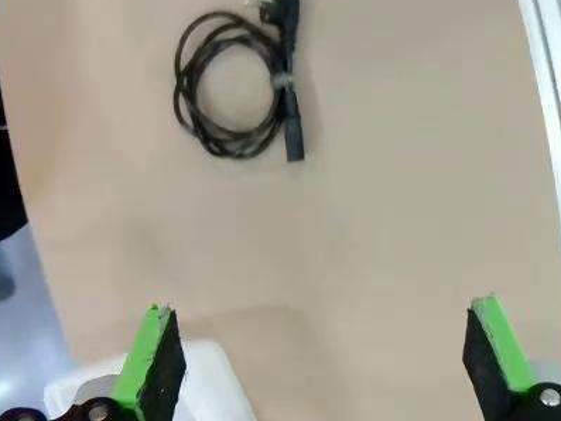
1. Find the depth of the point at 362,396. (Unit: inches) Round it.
20 inches or so.
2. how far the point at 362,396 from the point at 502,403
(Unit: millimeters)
~446 millimeters
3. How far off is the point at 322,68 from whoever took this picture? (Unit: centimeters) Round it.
I'd estimate 46 centimeters.
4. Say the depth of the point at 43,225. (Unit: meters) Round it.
About 0.60 meters.
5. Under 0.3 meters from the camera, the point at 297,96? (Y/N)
N
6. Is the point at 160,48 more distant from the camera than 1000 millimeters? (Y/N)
N
